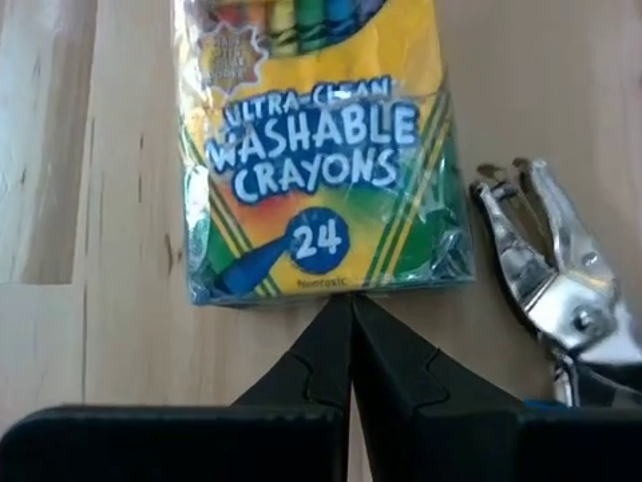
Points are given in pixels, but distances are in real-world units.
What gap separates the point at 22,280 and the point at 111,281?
0.037m

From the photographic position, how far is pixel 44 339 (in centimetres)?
14.5

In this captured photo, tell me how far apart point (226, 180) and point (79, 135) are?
0.085m

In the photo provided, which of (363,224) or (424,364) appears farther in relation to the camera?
(363,224)

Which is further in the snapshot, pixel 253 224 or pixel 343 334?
pixel 253 224

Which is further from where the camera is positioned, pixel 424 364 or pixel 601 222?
pixel 601 222

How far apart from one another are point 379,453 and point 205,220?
0.066 meters

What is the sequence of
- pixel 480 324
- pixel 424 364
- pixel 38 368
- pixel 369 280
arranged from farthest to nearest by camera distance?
1. pixel 38 368
2. pixel 480 324
3. pixel 369 280
4. pixel 424 364

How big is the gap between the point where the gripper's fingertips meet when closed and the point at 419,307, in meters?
0.029

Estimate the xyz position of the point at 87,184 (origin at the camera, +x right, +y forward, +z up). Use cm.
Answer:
(-8.4, 15.3, 2.1)

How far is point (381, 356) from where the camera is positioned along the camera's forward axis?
0.239 feet

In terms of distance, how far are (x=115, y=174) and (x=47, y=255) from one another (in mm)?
38

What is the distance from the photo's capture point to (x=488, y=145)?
0.132 metres

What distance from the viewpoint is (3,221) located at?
0.156m

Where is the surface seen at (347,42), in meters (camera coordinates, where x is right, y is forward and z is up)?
(0.006, 0.109, 0.050)

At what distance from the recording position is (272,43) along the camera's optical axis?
11.1 cm

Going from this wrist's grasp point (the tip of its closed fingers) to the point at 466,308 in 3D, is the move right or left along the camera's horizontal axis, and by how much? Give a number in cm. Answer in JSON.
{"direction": "right", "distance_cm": 3.5}

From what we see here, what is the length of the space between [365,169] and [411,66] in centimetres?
2.9

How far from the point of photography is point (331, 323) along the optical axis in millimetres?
87

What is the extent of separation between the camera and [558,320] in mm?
108

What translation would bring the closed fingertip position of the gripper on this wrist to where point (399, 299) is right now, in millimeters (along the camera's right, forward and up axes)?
(17, 19, 3)

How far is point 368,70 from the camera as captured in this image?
0.351 feet

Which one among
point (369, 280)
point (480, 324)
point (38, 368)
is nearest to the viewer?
point (369, 280)

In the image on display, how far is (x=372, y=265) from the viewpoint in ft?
0.328

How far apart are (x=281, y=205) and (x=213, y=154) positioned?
0.023 meters

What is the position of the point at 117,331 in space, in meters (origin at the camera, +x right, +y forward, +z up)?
(-0.068, 0.141, -0.030)

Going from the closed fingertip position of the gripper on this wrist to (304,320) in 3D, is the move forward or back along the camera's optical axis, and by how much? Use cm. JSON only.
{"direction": "forward", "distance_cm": 2.2}
